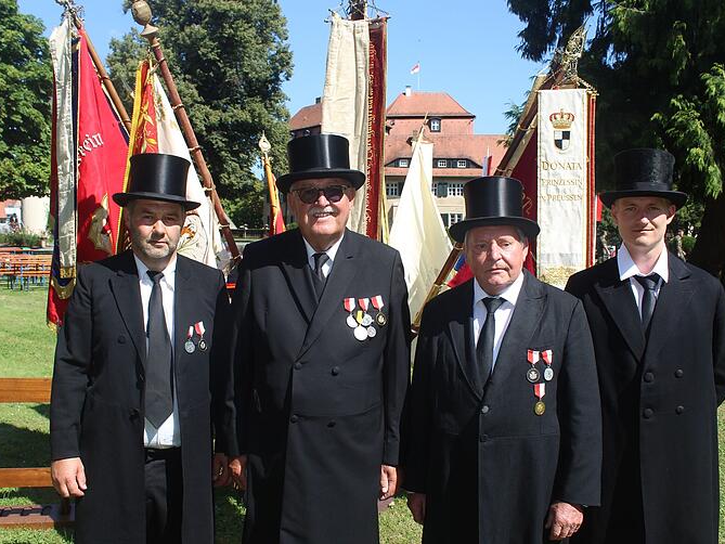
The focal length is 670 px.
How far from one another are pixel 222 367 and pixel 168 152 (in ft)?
7.79

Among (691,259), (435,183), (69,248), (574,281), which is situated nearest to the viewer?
(574,281)

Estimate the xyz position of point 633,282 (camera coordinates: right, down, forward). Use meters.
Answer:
(1.30, 0.05, 3.20)

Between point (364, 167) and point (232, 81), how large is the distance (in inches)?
1155

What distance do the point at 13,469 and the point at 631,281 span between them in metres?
4.10

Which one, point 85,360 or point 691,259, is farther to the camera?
point 691,259

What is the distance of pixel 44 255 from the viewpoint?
28075 mm

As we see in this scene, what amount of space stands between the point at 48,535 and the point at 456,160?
58.1 m

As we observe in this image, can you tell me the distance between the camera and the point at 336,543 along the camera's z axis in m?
3.02

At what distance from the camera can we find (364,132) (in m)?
5.08

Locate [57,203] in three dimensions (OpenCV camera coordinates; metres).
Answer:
(-2.30, -0.52, 5.11)

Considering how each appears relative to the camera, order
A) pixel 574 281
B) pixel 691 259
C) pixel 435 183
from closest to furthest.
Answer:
pixel 574 281
pixel 691 259
pixel 435 183

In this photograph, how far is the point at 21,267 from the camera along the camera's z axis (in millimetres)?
21810

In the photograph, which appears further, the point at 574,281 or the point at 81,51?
the point at 81,51

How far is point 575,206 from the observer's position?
4.76 m

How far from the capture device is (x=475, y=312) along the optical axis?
3042mm

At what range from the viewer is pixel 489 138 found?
6465cm

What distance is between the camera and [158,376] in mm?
3150

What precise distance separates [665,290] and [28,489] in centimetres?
539

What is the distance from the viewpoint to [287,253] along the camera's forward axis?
3.21m

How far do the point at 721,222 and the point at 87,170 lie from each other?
626 inches

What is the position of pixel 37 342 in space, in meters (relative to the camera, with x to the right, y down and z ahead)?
(-6.02, 1.32, 12.55)

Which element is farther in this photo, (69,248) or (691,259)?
(691,259)
